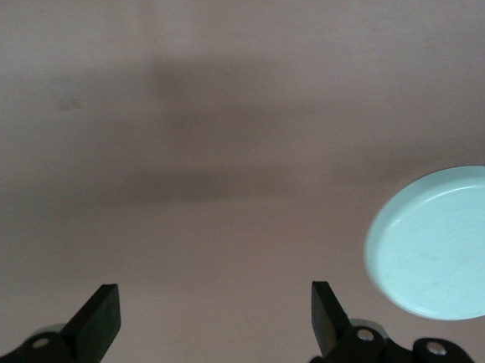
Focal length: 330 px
The green plate at column 440, row 247 is located 26.6 centimetres from the end effector's fingertips.
